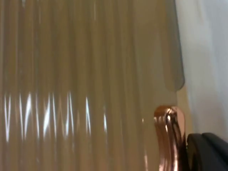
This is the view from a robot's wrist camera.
point (213, 154) or point (188, 164) in front ... Point (213, 154)
point (188, 164)–point (187, 155) distance ... 5 millimeters
depth of point (187, 155) ... 118 millimeters
